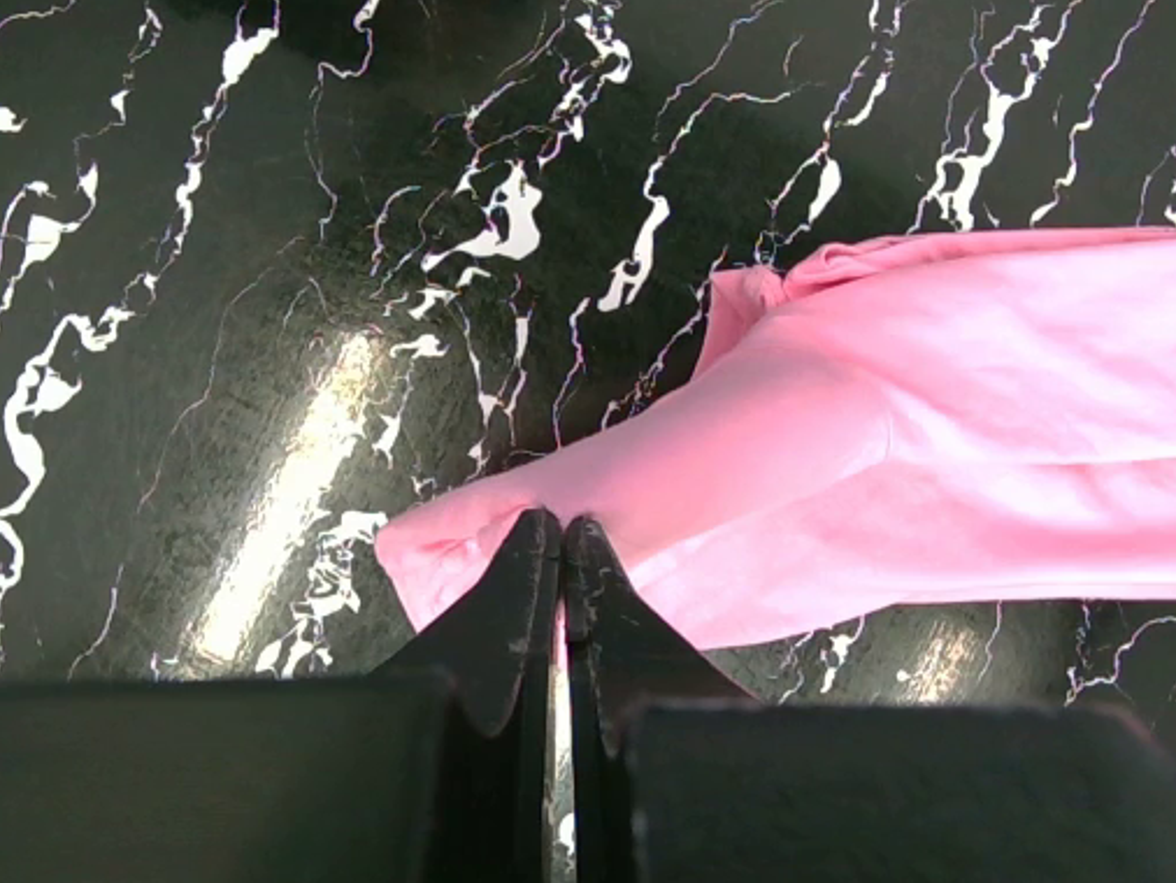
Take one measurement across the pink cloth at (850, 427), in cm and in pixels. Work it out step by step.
True size ≈ 14.5 cm
Edge pixels: (832, 246), (868, 609)
Apparent size = √((868 − 832)² + (609 − 246)²) = 365 px
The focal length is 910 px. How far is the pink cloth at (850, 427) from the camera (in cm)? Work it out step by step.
Depth = focal length × true size ÷ apparent size = 910 × 14.5 ÷ 365 = 36.2 cm
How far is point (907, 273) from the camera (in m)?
0.347
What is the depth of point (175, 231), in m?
0.362
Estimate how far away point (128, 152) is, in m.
0.360
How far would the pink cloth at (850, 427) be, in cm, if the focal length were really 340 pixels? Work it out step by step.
Depth = focal length × true size ÷ apparent size = 340 × 14.5 ÷ 365 = 13.5 cm
